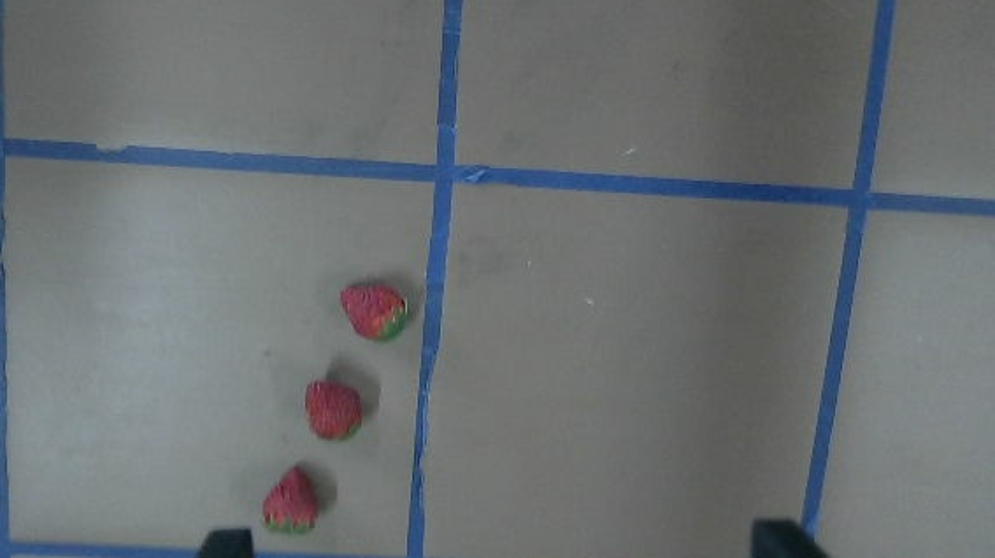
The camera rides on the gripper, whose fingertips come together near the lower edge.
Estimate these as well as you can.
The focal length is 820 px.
- How far forward of the tool tip is the strawberry at (290, 509), along the tool axis? Measure in inches. Leave out the unit.
= 11.2
- Tell me whether the strawberry at (290, 509) sits left of the fingers.
= Yes.
